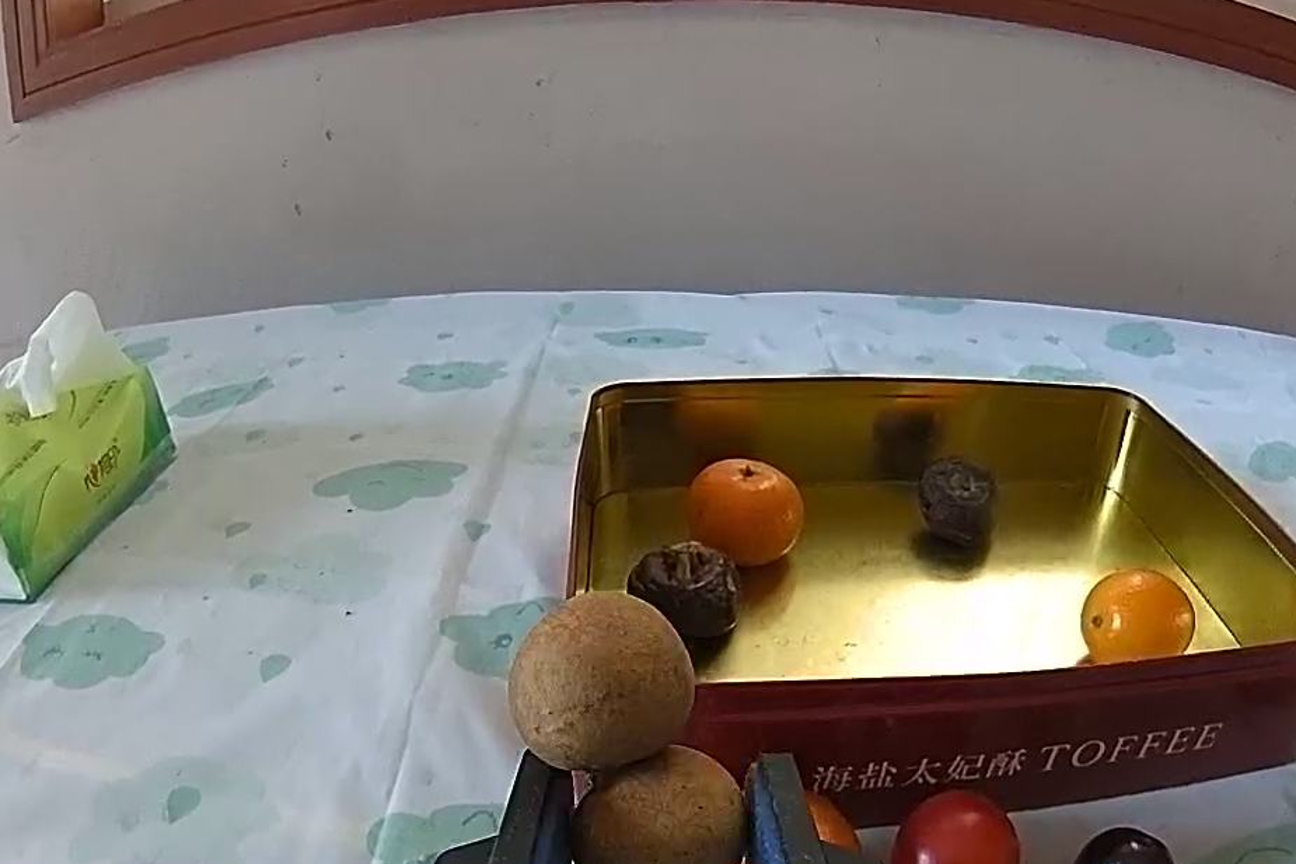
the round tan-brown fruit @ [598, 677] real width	2.5 centimeters.
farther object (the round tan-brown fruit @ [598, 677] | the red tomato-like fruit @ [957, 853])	The red tomato-like fruit.
